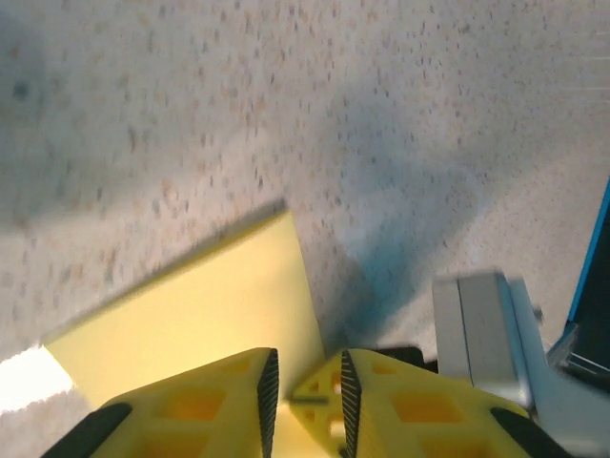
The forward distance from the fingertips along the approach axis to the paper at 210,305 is 4.8 cm.
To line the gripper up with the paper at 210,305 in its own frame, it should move 4.0 cm to the left and 2.1 cm down.
